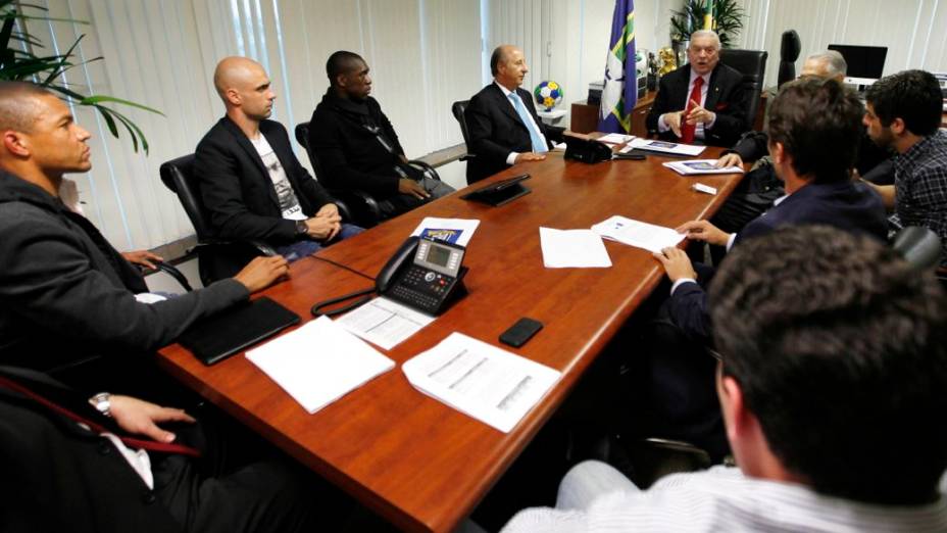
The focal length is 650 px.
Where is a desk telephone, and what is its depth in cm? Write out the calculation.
Position in the image: (414, 278)
Edges: (312, 310), (461, 261)
Span in the image = √((461 − 312)² + (310 − 261)²) = 157 px
Actual span ≈ 38.6 cm
Depth = focal length × actual span ÷ span in the image = 650 × 38.6 ÷ 157 = 159.8 cm
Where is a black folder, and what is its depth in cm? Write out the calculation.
Position in the image: (236, 329)
Edges: (185, 347), (290, 310)
Span in the image = √((290 − 185)² + (347 − 310)²) = 111 px
Actual span ≈ 25.4 cm
Depth = focal length × actual span ÷ span in the image = 650 × 25.4 ÷ 111 = 148.7 cm
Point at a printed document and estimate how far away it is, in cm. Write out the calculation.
Position in the image: (481, 379)
Edges: (405, 362), (544, 393)
Span in the image = √((544 − 405)² + (393 − 362)²) = 142 px
Actual span ≈ 28.2 cm
Depth = focal length × actual span ÷ span in the image = 650 × 28.2 ÷ 142 = 129.1 cm
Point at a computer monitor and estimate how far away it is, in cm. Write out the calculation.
Position in the image: (862, 62)
Edges: (829, 48), (884, 69)
Span in the image = √((884 − 829)² + (69 − 48)²) = 59 px
Actual span ≈ 43.5 cm
Depth = focal length × actual span ÷ span in the image = 650 × 43.5 ÷ 59 = 479.2 cm
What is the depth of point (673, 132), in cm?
340.9
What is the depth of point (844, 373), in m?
0.68
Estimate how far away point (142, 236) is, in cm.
276.8
